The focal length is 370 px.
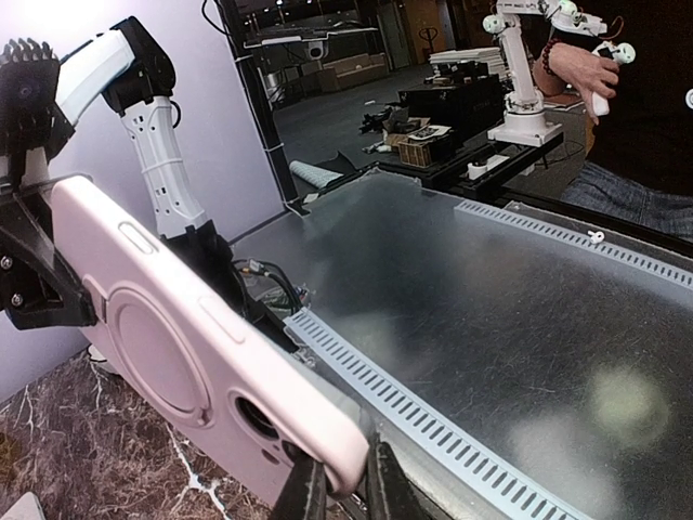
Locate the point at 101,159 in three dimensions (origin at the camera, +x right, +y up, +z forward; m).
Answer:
(-0.437, 0.187, 0.574)

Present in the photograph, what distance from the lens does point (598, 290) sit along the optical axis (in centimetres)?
39.0

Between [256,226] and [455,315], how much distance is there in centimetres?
52.1

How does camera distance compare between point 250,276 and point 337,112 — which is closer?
point 250,276

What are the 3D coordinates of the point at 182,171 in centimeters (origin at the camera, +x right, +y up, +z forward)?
(-21.0, 12.0, 46.3)

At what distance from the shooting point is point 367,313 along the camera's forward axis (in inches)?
18.98

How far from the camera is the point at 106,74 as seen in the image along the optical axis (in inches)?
12.45

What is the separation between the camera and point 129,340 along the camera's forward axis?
118 mm

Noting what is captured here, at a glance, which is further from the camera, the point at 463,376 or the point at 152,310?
the point at 463,376

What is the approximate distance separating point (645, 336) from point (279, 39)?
2.434ft

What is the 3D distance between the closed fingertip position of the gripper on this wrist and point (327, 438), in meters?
0.018

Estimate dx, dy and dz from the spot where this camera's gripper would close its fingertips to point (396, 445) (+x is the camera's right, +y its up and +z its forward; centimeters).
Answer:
(5.2, -11.7, 22.1)

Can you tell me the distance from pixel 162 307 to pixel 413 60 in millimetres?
5939

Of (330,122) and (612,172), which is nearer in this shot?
(612,172)

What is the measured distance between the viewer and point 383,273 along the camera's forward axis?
0.545 metres

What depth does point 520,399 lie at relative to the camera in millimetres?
312

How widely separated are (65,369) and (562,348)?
0.783m

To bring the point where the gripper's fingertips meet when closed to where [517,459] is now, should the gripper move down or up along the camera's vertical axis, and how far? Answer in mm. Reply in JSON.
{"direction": "down", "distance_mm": 118}

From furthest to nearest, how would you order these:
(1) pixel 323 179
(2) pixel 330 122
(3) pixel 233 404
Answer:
(2) pixel 330 122 → (1) pixel 323 179 → (3) pixel 233 404

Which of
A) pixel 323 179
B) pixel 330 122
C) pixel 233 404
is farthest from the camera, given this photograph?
pixel 330 122

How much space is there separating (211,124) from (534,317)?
65.8 centimetres

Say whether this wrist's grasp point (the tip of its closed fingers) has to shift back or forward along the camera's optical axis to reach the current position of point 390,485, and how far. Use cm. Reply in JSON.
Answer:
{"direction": "back", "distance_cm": 2.4}

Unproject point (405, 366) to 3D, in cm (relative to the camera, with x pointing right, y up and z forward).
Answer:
(7.4, -11.5, 39.0)

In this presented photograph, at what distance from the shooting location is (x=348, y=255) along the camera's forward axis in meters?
0.615

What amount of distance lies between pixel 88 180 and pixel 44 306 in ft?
0.243

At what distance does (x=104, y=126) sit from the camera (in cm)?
55.6

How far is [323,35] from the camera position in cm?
60.8
